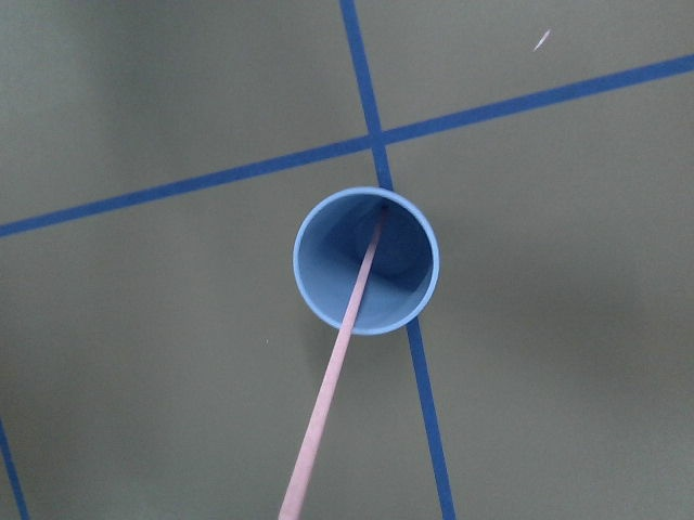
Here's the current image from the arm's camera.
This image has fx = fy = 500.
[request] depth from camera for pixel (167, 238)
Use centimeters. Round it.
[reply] 41
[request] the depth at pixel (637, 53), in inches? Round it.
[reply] 13
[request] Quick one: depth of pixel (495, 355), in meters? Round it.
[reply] 0.37
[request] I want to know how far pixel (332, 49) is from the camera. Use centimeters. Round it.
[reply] 36
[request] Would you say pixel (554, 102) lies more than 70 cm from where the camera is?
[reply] no
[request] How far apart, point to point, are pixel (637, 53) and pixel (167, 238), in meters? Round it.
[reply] 0.36
